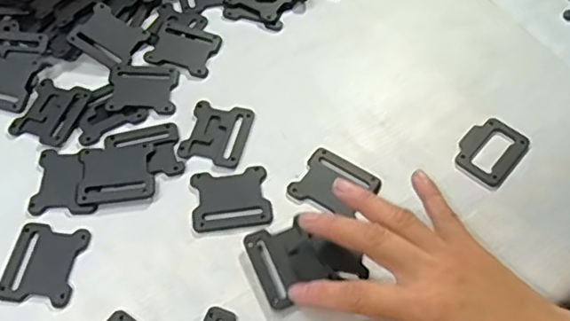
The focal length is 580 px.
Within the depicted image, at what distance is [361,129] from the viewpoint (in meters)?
0.421

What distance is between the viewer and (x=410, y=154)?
1.334ft

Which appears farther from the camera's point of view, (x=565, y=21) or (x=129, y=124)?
(x=565, y=21)

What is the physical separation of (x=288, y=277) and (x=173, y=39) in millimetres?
220

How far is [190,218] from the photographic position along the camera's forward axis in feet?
1.236

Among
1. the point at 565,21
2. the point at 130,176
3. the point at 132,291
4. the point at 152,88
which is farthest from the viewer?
the point at 565,21

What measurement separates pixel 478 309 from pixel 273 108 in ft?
0.675

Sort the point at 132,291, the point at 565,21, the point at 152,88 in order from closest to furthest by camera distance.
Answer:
the point at 132,291 → the point at 152,88 → the point at 565,21

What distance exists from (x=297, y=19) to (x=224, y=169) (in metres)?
0.161

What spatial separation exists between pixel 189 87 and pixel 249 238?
0.138 meters

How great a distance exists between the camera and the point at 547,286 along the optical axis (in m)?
0.358

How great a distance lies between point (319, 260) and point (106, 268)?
132 mm

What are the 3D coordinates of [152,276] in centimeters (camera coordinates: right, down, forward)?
(-8.2, 7.1, 35.6)

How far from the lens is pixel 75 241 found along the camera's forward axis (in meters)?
0.367

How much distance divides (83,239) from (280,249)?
126 millimetres

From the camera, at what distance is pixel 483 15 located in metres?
0.485

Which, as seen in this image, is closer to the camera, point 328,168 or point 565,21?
point 328,168

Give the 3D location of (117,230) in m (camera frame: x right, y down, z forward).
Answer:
(-0.108, 0.045, 0.372)

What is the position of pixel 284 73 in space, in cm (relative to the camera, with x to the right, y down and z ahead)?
(0.0, -6.8, 45.2)

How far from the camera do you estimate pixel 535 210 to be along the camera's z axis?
1.272 ft

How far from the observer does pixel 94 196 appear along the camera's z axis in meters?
0.384

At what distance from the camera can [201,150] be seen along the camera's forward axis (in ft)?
1.333

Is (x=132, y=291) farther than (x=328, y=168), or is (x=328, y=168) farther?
(x=328, y=168)
